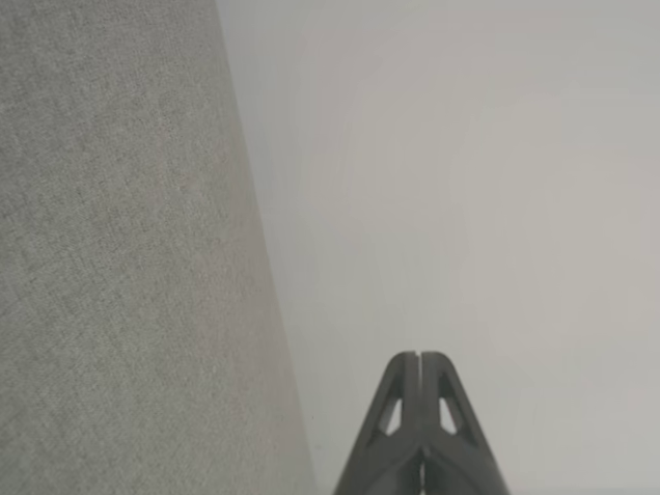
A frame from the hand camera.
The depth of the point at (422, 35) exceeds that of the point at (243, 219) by 0.094 m.
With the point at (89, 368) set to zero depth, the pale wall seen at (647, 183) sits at 0.245 m.
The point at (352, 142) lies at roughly 0.535 m from the camera.
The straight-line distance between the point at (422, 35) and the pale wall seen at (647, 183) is 0.259 m.
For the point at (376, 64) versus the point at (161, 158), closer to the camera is the point at (161, 158).
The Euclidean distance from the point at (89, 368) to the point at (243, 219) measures 0.185 m.
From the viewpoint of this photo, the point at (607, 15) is 0.417 m away.
